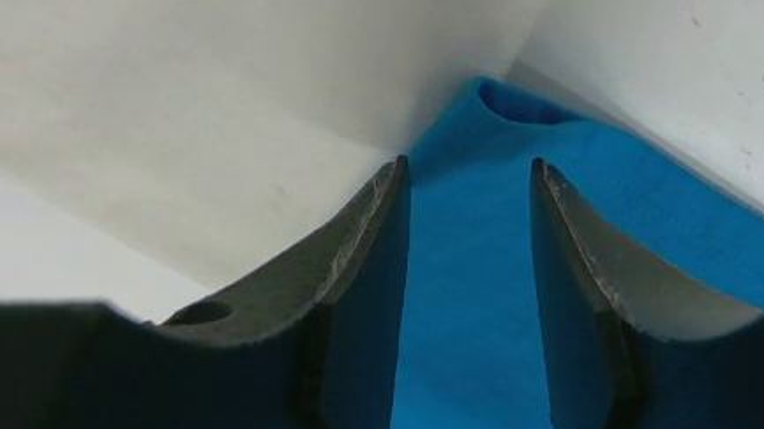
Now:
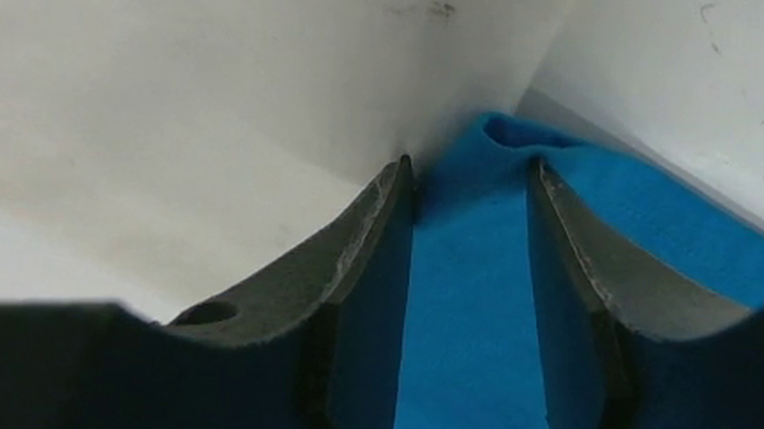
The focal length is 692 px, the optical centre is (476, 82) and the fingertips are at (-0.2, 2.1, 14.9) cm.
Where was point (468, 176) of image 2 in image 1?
[459, 141]
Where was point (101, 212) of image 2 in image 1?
[102, 174]
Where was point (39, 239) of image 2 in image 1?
[39, 206]
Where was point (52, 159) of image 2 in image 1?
[55, 124]
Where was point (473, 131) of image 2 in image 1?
[465, 95]
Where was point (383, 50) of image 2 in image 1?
[380, 13]
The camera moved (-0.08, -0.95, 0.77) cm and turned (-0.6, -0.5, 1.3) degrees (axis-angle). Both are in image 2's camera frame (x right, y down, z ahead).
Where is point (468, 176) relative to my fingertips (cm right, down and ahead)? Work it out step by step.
Same point in image 1: (459, 141)
Lens distortion: small
With the camera's turn undone = (459, 141) rotated by (0.6, 0.5, -1.3) degrees = (466, 134)
Parallax in y = 134 - 176 = -42 px
Pixels from centre = 134 - 82 = 52 px
Depth = (focal length * move down - pixels from centre * move ahead) / parallax = (692 * (-0.95) - 52 * 0.77) / (-42) = (-657.4 - 40.04) / (-42) = -697.44 / (-42) = 16.6 cm
Right of the camera = (x - centre x) * depth / focal length = (468 - 476) * 16.6 / 692 = -0.2 cm
Down from the camera = (y - centre y) * depth / focal length = (176 - 82) * 16.6 / 692 = 2.3 cm
From the fingertips = (right, down, depth) - fingertips = (-0.2, 2.3, 16.6) - (-0.2, 2.1, 14.9) = (0.0, 0.2, 1.7) cm
Between the fingers? maybe
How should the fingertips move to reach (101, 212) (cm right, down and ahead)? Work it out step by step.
Same point in image 1: (102, 174)
Lens distortion: small
With the camera's turn undone = (102, 174) rotated by (0.6, 0.5, -1.3) degrees = (112, 175)
Parallax in y = 175 - 212 = -37 px
Pixels from centre = 175 - 82 = 93 px
Depth = (focal length * move down - pixels from centre * move ahead) / parallax = (692 * (-0.95) - 93 * 0.77) / (-37) = (-657.4 - 71.61) / (-37) = -729.01 / (-37) = 19.7 cm
Right of the camera = (x - centre x) * depth / focal length = (101 - 476) * 19.7 / 692 = -10.7 cm
Down from the camera = (y - centre y) * depth / focal length = (212 - 82) * 19.7 / 692 = 3.7 cm
From the fingertips = (right, down, depth) - fingertips = (-10.7, 3.7, 19.7) - (-0.2, 2.1, 14.9) = (-10.5, 1.6, 4.8) cm
Between the fingers? no
